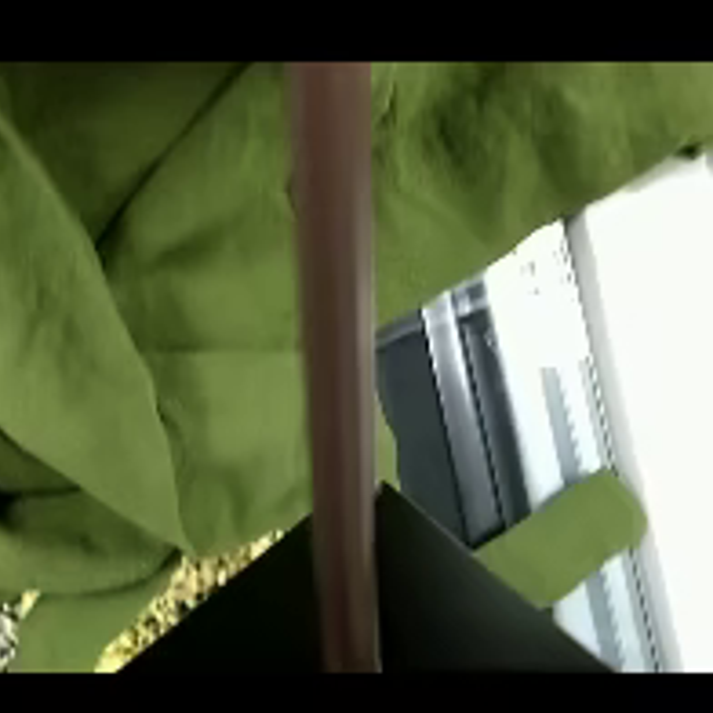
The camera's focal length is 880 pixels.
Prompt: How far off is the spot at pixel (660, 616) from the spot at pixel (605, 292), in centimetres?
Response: roughly 12.4 centimetres

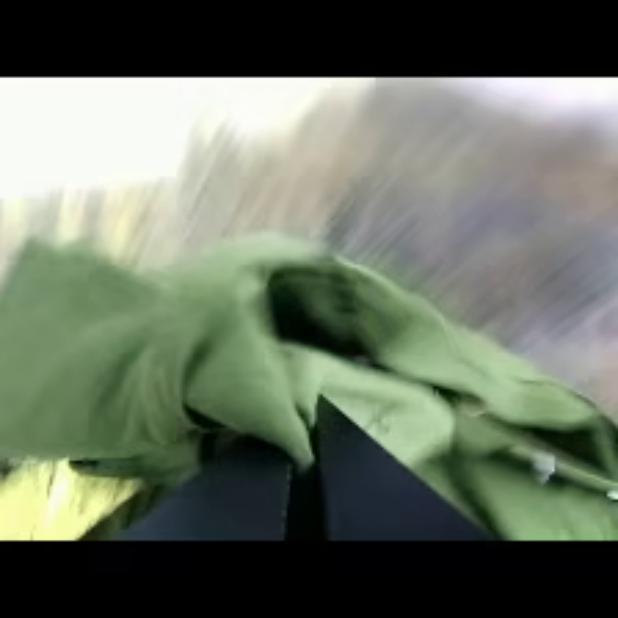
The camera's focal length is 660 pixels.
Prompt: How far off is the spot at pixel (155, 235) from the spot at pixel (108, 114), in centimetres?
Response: roughly 7.5 centimetres

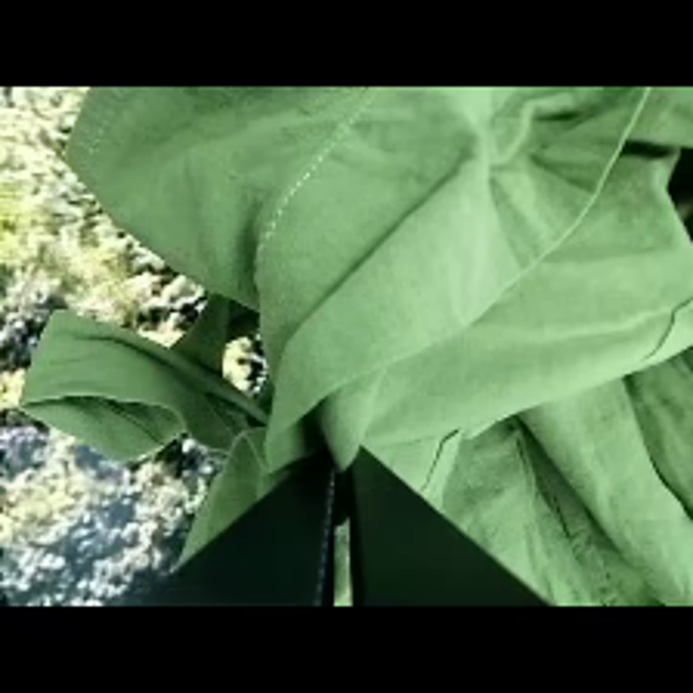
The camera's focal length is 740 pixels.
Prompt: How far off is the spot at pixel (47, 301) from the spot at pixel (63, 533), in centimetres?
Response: roughly 7.8 centimetres

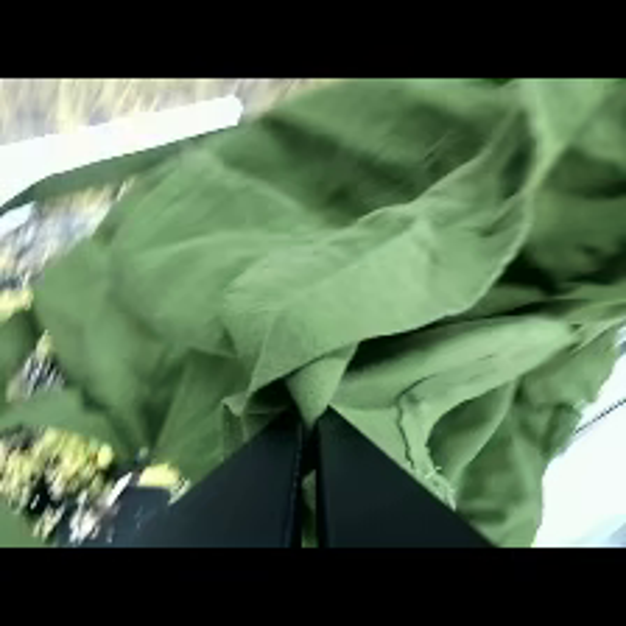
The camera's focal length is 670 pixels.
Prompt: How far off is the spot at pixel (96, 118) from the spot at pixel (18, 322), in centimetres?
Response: roughly 15.9 centimetres

